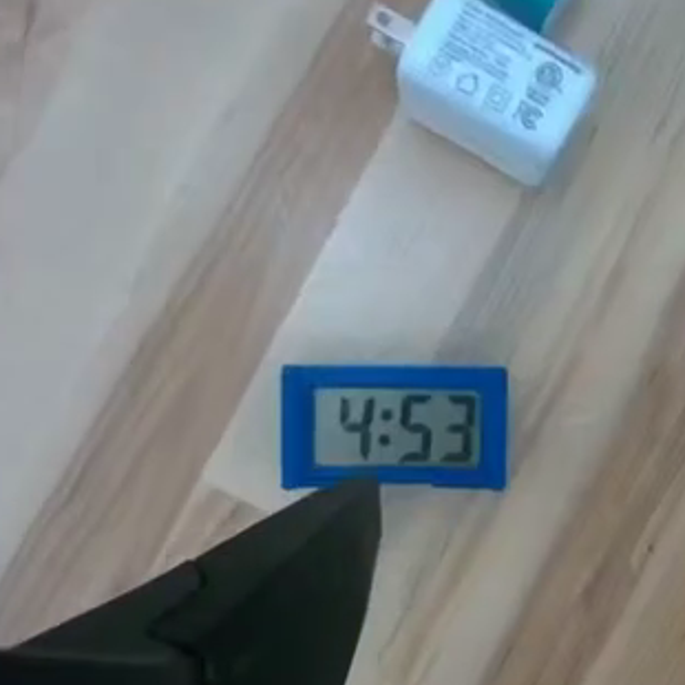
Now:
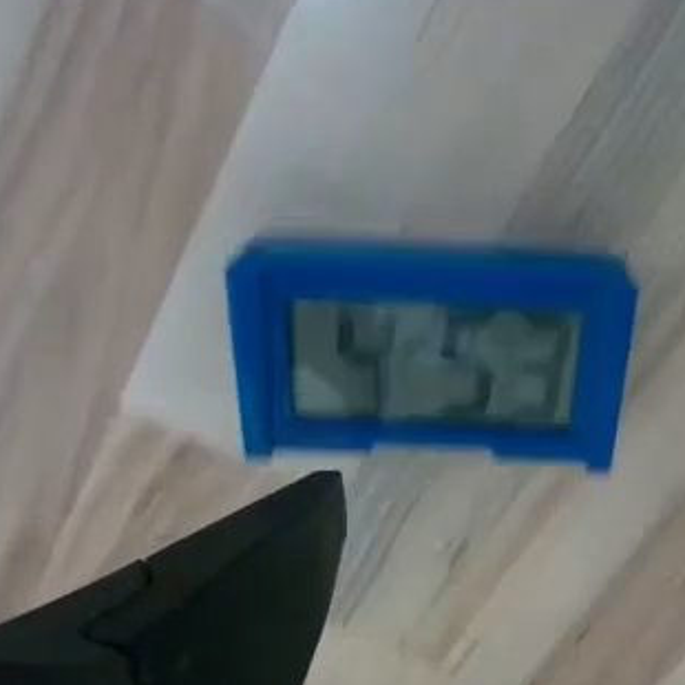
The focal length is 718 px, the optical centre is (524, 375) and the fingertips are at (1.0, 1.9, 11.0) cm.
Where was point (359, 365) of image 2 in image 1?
[352, 431]
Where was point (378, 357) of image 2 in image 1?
[363, 426]
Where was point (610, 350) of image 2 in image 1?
[498, 414]
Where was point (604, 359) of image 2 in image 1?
[496, 421]
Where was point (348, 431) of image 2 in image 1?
[345, 474]
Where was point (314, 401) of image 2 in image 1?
[325, 455]
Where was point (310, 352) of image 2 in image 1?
[323, 424]
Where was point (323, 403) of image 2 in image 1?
[331, 456]
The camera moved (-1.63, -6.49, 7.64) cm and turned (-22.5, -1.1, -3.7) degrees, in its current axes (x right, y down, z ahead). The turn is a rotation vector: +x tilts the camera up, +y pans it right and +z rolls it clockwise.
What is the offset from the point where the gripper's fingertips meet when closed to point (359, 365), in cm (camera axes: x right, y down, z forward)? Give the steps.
Same point in image 1: (352, 431)
Lens distortion: small
Corrected for the turn = (352, 431) rotated by (22.5, 1.1, 3.7) degrees = (364, 130)
Parallax in y = 130 - 365 = -235 px
Pixels from centre = 130 - 375 = -245 px
Depth = (focal length * move down - pixels from centre * move ahead) / parallax = (718 * (-6.49) - (-245) * 7.64) / (-235) = (-4659.82 - (-1871.8)) / (-235) = -2788.02 / (-235) = 11.9 cm
Right of the camera = (x - centre x) * depth / focal length = (359 - 524) * 11.9 / 718 = -2.7 cm
Down from the camera = (y - centre y) * depth / focal length = (365 - 375) * 11.9 / 718 = -0.2 cm
From the fingertips = (right, down, depth) - fingertips = (-2.7, -0.2, 11.9) - (1.0, 1.9, 11.0) = (-3.7, -2.1, 0.9) cm
Is that point where the fingertips would close? no
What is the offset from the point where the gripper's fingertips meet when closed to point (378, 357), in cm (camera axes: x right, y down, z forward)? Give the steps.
Same point in image 1: (363, 426)
Lens distortion: small
Corrected for the turn = (363, 426) rotated by (22.5, 1.1, 3.7) degrees = (376, 125)
Parallax in y = 125 - 357 = -232 px
Pixels from centre = 125 - 375 = -250 px
Depth = (focal length * move down - pixels from centre * move ahead) / parallax = (718 * (-6.49) - (-250) * 7.64) / (-232) = (-4659.82 - (-1910)) / (-232) = -2749.82 / (-232) = 11.9 cm
Right of the camera = (x - centre x) * depth / focal length = (378 - 524) * 11.9 / 718 = -2.4 cm
Down from the camera = (y - centre y) * depth / focal length = (357 - 375) * 11.9 / 718 = -0.3 cm
From the fingertips = (right, down, depth) - fingertips = (-2.4, -0.3, 11.9) - (1.0, 1.9, 11.0) = (-3.4, -2.2, 0.9) cm
Is that point where the fingertips would close? no
